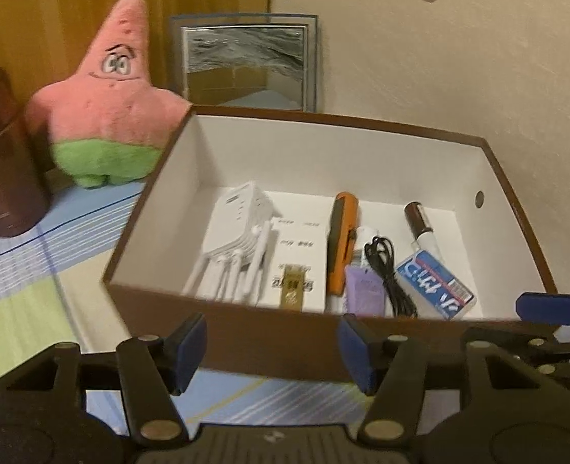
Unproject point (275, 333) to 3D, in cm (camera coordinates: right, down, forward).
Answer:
(-0.6, 6.6, 24.4)

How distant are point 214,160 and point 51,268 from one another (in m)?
0.23

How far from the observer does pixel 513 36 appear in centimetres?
31.6

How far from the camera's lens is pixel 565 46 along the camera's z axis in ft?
0.90

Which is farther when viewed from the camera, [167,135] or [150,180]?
[167,135]

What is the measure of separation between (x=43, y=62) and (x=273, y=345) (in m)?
0.45

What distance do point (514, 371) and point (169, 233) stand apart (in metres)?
0.33

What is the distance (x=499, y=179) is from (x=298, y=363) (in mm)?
275

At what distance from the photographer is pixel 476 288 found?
383mm

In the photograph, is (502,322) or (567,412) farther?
(502,322)

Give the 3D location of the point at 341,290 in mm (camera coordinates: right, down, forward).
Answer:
(53, 54, 353)

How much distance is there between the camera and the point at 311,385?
308 millimetres

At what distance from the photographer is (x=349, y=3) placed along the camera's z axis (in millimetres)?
463

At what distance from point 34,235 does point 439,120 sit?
0.53m

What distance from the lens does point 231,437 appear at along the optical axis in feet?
0.19

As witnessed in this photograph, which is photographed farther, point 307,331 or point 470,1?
point 470,1

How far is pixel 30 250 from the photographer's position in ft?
1.25

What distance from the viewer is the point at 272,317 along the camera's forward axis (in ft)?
0.75

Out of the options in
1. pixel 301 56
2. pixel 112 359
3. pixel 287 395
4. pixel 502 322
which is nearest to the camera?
pixel 112 359

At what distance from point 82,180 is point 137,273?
0.24 metres

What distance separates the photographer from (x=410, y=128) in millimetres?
389

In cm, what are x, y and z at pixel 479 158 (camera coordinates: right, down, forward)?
(22.5, -8.4, 39.4)

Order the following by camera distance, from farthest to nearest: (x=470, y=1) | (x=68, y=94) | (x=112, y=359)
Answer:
(x=68, y=94) → (x=470, y=1) → (x=112, y=359)
